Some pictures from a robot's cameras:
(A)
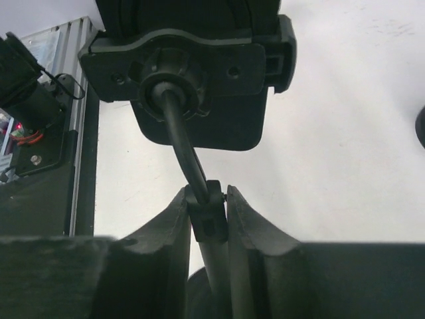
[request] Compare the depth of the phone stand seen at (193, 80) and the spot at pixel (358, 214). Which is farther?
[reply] The spot at pixel (358, 214).
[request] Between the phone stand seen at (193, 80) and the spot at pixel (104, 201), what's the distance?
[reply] 266 mm.
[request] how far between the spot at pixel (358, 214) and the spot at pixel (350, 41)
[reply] 273 mm.
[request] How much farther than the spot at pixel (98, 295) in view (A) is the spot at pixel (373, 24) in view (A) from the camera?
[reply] 355 mm.
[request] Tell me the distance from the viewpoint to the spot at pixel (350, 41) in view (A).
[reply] 383 mm.
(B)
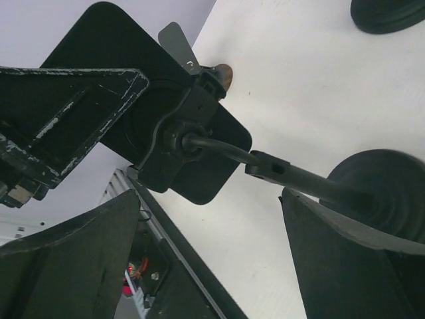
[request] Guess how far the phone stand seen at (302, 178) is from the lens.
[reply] 200 mm.
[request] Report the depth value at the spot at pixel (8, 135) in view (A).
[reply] 420 mm.
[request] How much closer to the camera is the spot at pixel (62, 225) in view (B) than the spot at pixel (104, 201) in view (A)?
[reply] 230 mm.
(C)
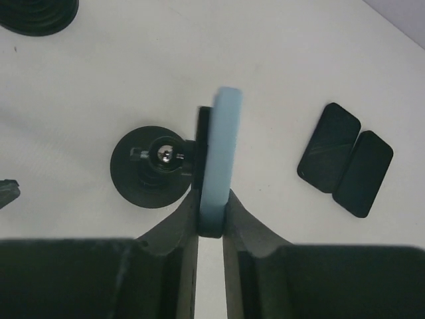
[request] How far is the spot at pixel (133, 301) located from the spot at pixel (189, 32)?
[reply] 424 mm.
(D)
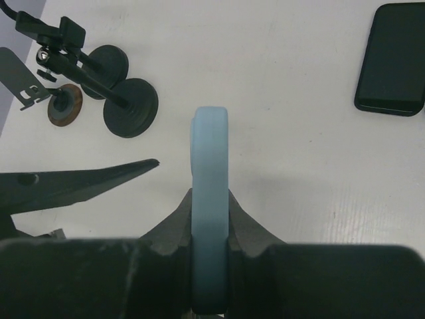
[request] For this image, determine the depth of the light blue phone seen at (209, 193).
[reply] 90 mm.
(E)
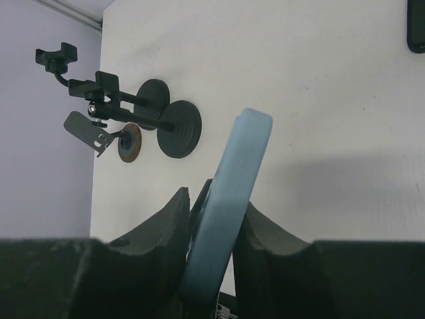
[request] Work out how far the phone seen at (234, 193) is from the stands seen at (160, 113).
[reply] 473 mm.
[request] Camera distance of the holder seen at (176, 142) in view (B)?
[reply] 161 mm.
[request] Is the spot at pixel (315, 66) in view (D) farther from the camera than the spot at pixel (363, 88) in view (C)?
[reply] No.
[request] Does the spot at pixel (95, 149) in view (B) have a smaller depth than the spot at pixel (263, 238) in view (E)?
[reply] No.
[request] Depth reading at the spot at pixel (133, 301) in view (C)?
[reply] 39 mm.
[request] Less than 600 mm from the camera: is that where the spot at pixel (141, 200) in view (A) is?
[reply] Yes.
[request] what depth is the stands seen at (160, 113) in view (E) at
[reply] 536 mm.
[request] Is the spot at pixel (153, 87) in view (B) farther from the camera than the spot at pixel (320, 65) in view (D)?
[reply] No.
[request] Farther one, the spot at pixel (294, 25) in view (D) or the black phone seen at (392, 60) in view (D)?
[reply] The spot at pixel (294, 25) in view (D).
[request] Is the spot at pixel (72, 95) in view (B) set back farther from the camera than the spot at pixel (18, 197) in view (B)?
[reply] Yes.
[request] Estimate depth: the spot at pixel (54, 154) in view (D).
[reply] 528 mm.
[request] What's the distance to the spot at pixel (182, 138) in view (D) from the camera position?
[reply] 429 mm.
